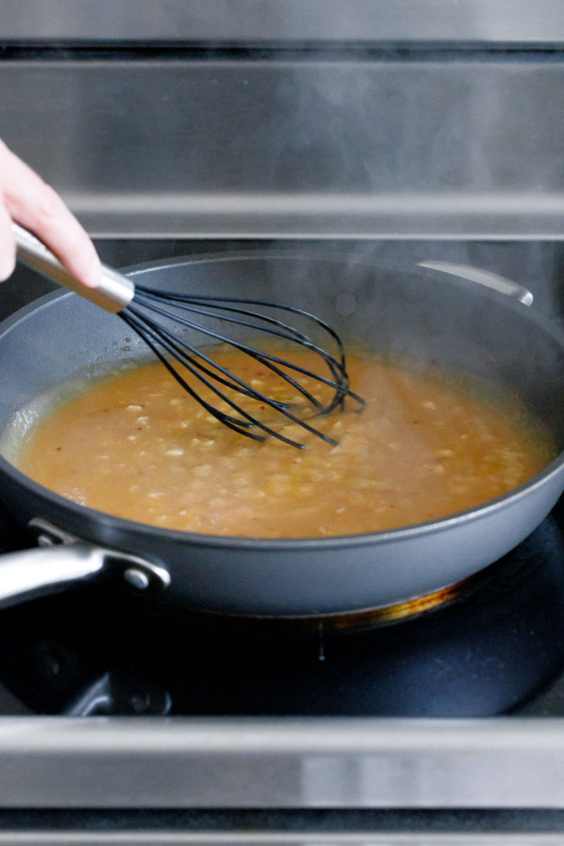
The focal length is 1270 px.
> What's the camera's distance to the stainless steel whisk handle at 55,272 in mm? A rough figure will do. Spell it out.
Five hundred forty-five millimetres.
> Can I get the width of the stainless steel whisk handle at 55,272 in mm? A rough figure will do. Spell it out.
Eighteen millimetres.
